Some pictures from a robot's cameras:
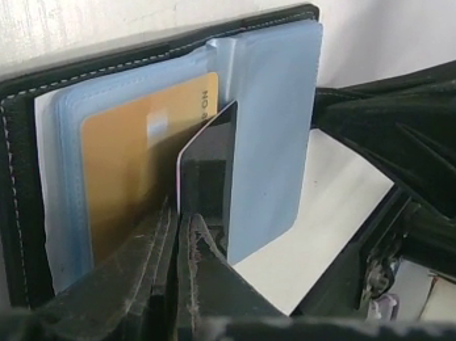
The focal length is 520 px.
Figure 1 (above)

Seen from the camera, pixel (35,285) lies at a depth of 5 in.
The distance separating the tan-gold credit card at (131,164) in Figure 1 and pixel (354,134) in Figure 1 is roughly 5 in.
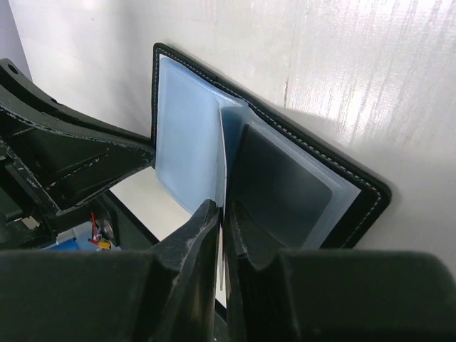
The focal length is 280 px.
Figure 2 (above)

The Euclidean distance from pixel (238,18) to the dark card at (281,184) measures 3 in.
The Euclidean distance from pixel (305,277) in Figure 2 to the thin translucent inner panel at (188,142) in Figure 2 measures 6 in.
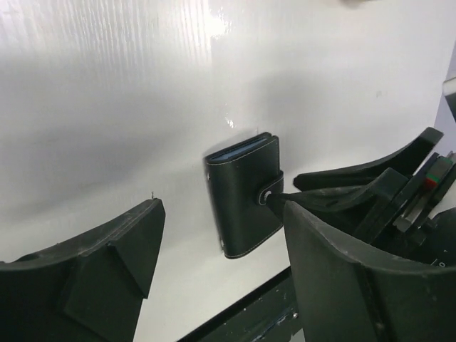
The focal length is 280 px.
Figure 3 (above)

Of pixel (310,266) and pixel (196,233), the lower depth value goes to pixel (310,266).
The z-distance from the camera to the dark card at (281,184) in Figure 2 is 5 in.
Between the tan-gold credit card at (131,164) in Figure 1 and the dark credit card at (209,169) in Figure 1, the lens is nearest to the tan-gold credit card.
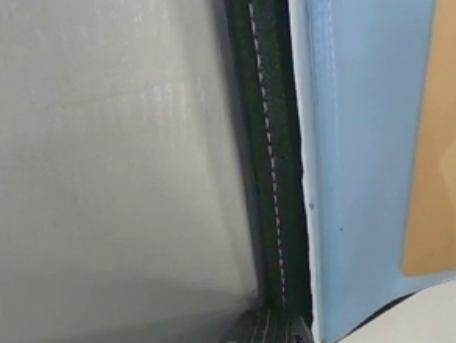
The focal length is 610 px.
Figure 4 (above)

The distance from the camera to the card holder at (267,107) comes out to 5 in.
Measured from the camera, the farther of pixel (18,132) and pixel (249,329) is pixel (249,329).
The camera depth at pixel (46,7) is 4 in.
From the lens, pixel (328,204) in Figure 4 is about 5 in away.
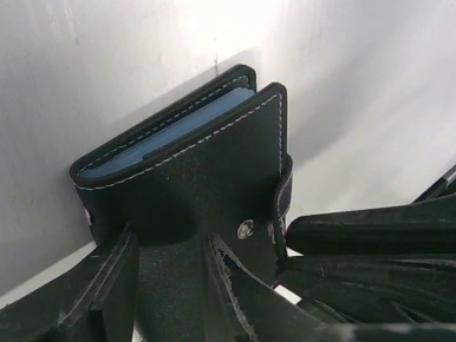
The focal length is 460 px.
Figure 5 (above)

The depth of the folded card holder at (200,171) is 6 in.
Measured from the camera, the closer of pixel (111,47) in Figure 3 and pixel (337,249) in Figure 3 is pixel (337,249) in Figure 3.
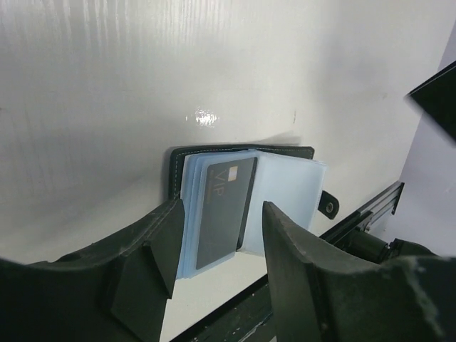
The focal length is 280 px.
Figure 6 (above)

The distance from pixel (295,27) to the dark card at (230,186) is 5 in.
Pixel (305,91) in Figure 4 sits 5 in from the camera.
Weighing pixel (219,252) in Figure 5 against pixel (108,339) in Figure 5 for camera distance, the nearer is pixel (108,339) in Figure 5.
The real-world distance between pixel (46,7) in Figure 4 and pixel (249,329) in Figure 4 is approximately 3 in.
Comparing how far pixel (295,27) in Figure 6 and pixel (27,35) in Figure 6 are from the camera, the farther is pixel (295,27) in Figure 6.
